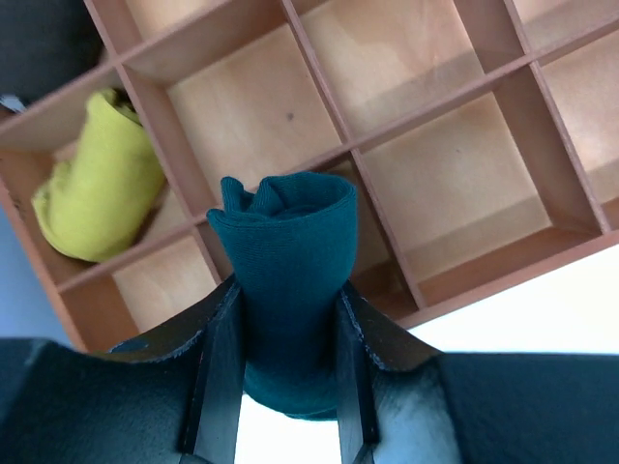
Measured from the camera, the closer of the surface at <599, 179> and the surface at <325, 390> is the surface at <325, 390>.
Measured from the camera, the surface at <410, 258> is nine inches away.
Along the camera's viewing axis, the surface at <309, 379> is five inches out.
